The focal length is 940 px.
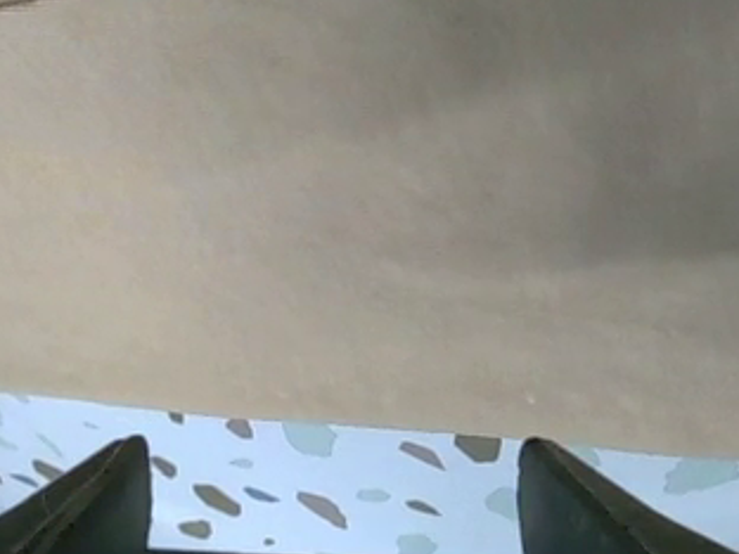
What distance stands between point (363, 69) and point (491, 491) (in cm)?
13.1

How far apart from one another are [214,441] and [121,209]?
0.094 meters

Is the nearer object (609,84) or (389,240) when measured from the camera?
(609,84)

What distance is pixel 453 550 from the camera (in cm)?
27.8

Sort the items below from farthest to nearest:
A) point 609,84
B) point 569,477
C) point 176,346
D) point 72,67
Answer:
point 176,346, point 72,67, point 609,84, point 569,477

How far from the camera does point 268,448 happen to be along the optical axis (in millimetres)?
266

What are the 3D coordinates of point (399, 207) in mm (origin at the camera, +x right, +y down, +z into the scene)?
(6, -13, 181)

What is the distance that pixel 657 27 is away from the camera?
0.138 metres

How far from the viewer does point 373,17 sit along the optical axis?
15.1 cm

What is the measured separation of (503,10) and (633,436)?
0.356 feet

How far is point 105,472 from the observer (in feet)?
0.389

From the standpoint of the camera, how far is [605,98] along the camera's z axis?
14.9cm

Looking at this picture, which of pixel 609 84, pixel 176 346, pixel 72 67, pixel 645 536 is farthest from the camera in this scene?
pixel 176 346

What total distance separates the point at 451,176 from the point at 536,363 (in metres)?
0.052

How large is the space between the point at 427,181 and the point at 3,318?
145 mm

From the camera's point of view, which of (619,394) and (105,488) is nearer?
(105,488)

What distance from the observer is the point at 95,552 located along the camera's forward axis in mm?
109

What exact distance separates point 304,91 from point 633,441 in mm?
110

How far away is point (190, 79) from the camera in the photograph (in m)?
0.173

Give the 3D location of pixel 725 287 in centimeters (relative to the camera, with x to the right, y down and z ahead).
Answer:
(6.4, 0.2, 17.0)

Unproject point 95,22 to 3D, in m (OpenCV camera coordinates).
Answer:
(-0.049, -0.045, 0.168)

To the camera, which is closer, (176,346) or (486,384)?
(486,384)

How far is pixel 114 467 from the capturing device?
4.78 inches
